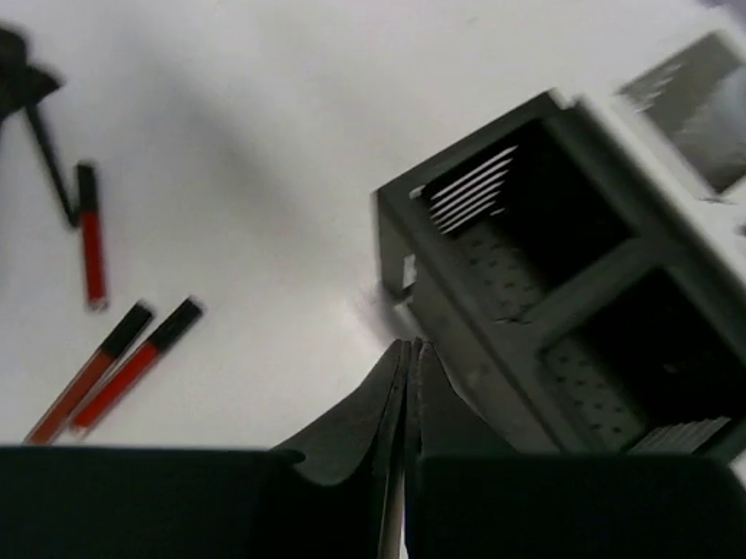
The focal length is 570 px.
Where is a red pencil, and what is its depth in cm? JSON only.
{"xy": [165, 337], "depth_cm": 35.4}
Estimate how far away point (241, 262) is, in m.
0.38
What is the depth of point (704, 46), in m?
0.31
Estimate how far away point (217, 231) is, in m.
0.39
